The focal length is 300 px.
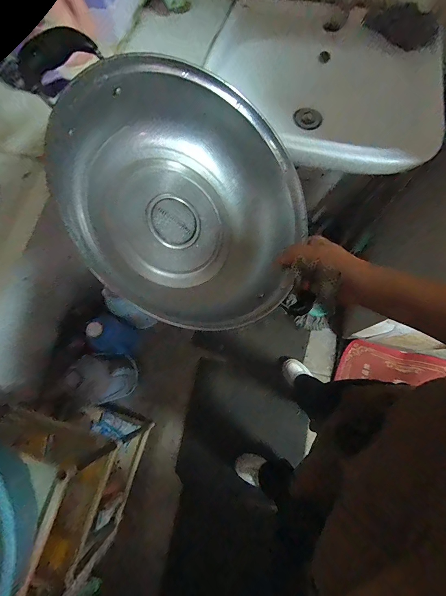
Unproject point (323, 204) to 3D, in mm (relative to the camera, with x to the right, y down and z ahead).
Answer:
(429, -401, 1267)

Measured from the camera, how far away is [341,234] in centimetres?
131.9

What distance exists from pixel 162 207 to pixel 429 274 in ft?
3.271

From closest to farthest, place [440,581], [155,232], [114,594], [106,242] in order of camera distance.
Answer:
[440,581] < [106,242] < [155,232] < [114,594]

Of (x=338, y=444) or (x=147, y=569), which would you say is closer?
(x=338, y=444)

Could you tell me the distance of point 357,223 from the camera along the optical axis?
123.9cm

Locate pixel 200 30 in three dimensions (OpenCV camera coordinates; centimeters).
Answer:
(-5.1, -60.8, 67.4)

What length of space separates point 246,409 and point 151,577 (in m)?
0.680

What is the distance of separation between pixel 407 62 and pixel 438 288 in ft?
2.030

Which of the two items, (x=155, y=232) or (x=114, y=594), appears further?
(x=114, y=594)

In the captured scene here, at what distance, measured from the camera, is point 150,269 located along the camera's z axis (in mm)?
339

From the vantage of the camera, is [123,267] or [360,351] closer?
[123,267]

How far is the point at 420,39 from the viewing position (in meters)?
0.587

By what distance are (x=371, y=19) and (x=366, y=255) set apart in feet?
2.265

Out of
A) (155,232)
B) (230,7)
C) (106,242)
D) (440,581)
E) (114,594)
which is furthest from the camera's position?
(114,594)

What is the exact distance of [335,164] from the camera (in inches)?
21.35

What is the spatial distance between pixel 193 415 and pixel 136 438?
240 millimetres

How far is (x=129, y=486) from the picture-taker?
1.121 m

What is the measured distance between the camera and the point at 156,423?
120.7cm

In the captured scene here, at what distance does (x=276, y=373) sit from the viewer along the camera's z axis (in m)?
1.246

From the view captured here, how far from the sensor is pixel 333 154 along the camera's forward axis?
21.01 inches

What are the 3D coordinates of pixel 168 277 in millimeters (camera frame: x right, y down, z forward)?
(-64, -24, 349)

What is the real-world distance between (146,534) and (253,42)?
1.599 metres
